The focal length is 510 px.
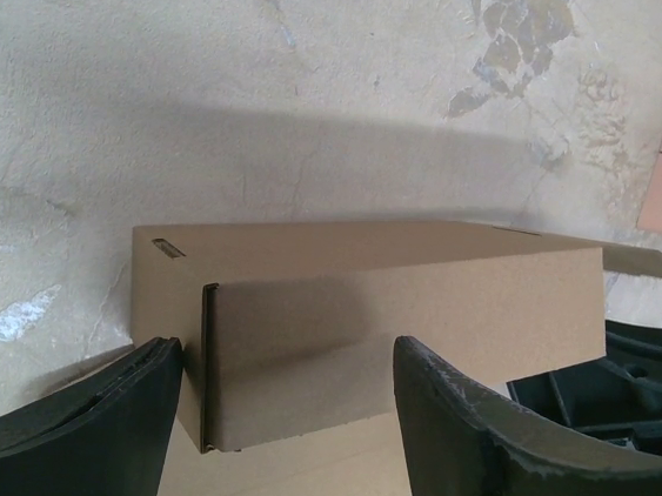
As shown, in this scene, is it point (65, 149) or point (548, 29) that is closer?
point (65, 149)

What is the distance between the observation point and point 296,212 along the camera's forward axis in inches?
9.64

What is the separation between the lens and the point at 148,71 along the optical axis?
193 mm

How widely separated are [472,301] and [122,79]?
153mm

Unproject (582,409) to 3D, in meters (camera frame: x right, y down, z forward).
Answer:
(0.128, 0.083, 0.259)

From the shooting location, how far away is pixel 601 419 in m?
0.254

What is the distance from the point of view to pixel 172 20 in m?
0.194

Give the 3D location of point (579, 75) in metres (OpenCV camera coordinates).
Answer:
(0.163, -0.113, 0.340)

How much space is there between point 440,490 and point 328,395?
0.187 ft

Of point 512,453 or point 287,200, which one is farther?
point 287,200

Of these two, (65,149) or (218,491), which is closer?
(65,149)

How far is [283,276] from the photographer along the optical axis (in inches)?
5.59

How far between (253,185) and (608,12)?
0.276 meters

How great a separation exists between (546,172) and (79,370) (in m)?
0.304

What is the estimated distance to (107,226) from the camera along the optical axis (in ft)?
0.649

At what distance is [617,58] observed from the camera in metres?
0.359

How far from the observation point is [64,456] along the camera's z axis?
74mm

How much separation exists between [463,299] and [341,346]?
0.173ft

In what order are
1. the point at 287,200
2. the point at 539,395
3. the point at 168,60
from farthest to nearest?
the point at 539,395, the point at 287,200, the point at 168,60

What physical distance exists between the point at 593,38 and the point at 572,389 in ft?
0.751

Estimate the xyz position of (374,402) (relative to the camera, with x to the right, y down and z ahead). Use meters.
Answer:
(0.014, 0.049, 0.159)

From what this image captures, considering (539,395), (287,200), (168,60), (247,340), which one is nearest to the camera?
(247,340)

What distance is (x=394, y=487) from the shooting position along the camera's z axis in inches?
13.23
